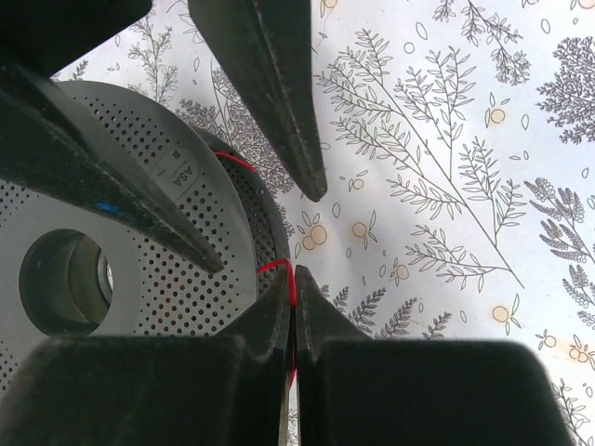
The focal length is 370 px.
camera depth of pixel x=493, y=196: 8 inches
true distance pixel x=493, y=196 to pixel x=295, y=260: 5 inches
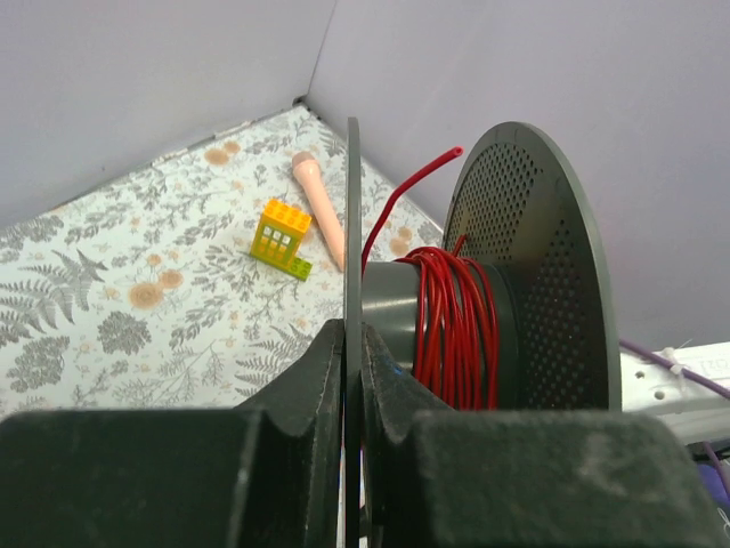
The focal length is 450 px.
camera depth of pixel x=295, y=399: 3 inches
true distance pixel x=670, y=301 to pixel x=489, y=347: 30 inches
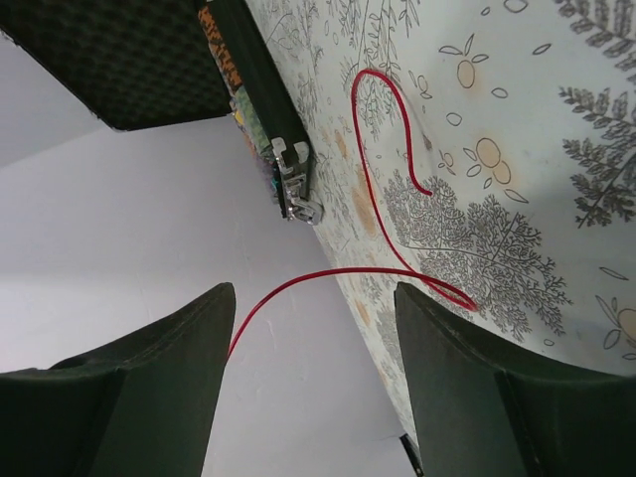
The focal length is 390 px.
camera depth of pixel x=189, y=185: 28 inches
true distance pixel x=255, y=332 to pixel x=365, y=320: 10 inches
